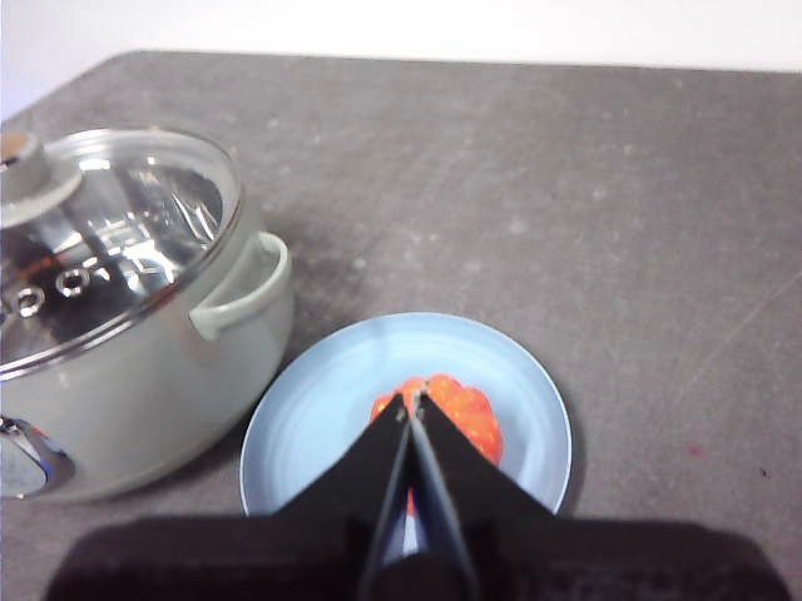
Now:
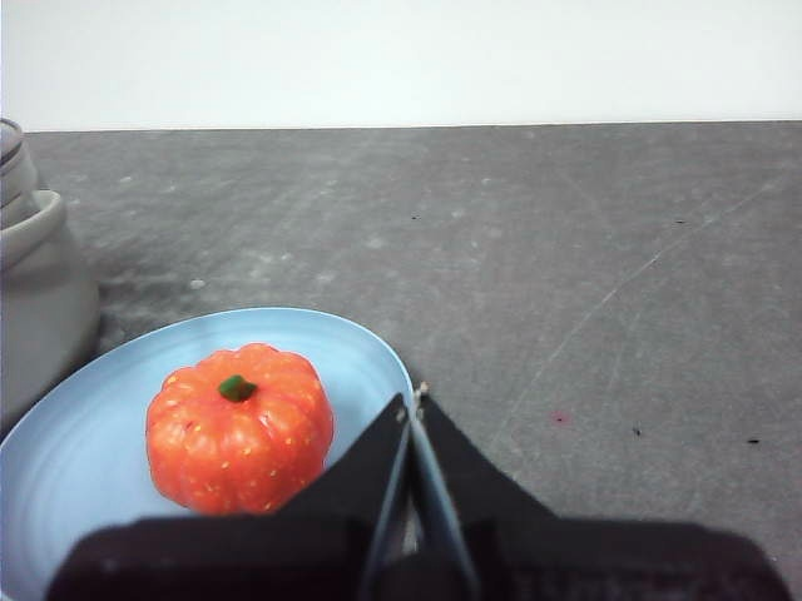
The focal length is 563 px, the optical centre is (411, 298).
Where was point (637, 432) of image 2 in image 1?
[763, 473]
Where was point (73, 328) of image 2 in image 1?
[284, 331]
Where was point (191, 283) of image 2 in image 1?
[354, 263]
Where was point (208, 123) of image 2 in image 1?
[339, 50]
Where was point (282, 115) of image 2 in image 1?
[413, 45]
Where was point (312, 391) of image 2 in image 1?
[492, 429]
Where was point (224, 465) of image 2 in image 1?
hidden
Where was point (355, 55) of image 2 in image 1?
out of view
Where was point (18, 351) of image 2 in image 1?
[254, 361]
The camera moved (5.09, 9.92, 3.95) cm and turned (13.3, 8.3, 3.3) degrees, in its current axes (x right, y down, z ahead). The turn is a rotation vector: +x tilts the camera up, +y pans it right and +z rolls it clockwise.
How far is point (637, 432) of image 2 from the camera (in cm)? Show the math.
Same point in image 1: (763, 473)
Lens distortion: small
With the camera's turn undone = (763, 473) rotated by (-13.3, -8.3, -3.3) degrees = (699, 589)
Parallax in y = 589 - 432 = 157 px
Pixels from centre = 589 - 298 = 291 px
Depth = (focal length · move down - pixels from centre · move ahead) / parallax = (563 · 9.92 - 291 · 3.95) / 157 = (5584.96 - 1149.45) / 157 = 4435.51 / 157 = 28.3 cm
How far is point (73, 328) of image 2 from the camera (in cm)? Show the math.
Same point in image 1: (284, 331)
Lens distortion: small
With the camera's turn undone = (284, 331) rotated by (-13.3, -8.3, -3.3) degrees = (193, 482)
Parallax in y = 482 - 328 = 154 px
Pixels from centre = 482 - 298 = 184 px
Depth = (focal length · move down - pixels from centre · move ahead) / parallax = (563 · 9.92 - 184 · 3.95) / 154 = (5584.96 - 726.8) / 154 = 4858.16 / 154 = 31.5 cm
